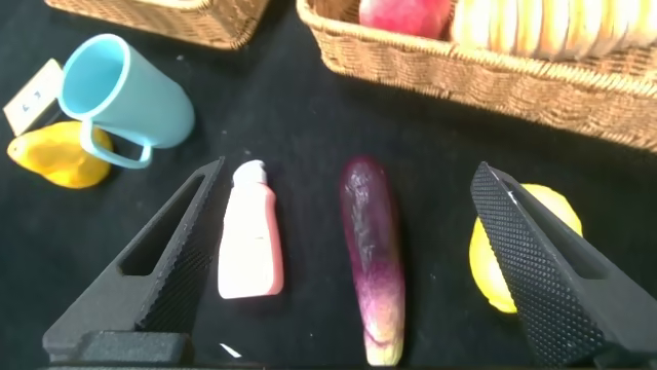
Query: What's the depth of the surface at x=170, y=37 in this frame? Use a full sentence.
Result: From the lens, the surface at x=170, y=37 is about 40.7 centimetres away.
Query: Which lies at a shorter distance from the camera: the surface at x=440, y=273 or the surface at x=93, y=309? Use a full sentence.
Result: Checking the surface at x=440, y=273 against the surface at x=93, y=309, the one with less depth is the surface at x=93, y=309.
Query: Tell me the distance from the viewpoint to the surface at x=393, y=132. Use a full sentence.
Result: Measured from the camera, the surface at x=393, y=132 is 28.9 centimetres away.
Query: If you measured from the camera, would the surface at x=596, y=90 or the surface at x=505, y=16 be closer? Use a full sentence.
Result: In this photo, of the surface at x=596, y=90 and the surface at x=505, y=16, the one closer to the camera is the surface at x=596, y=90.
